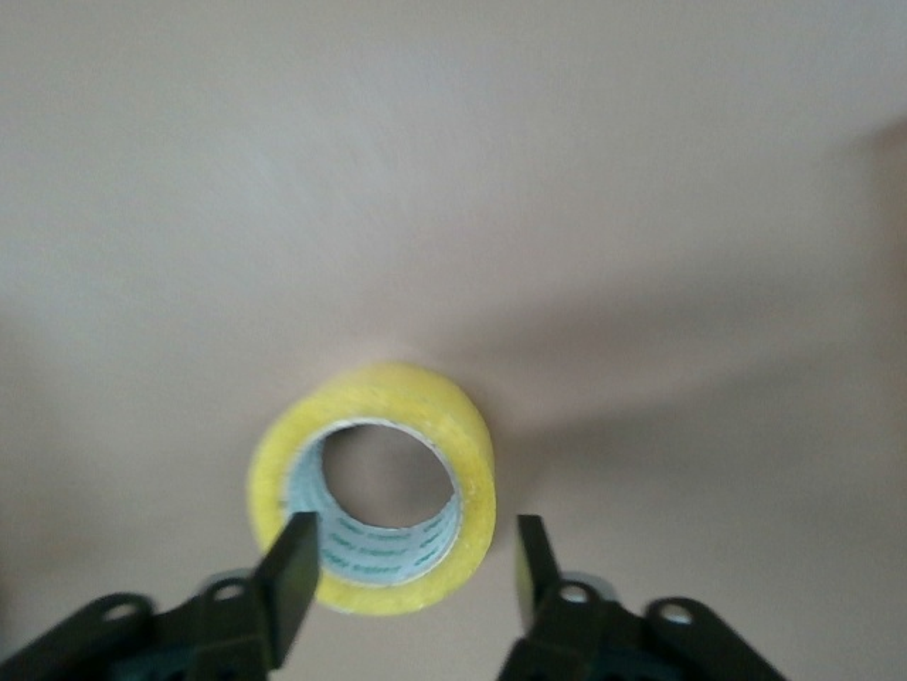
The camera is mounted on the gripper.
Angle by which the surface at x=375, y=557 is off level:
82 deg
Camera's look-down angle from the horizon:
80 deg
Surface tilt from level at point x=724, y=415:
0 deg
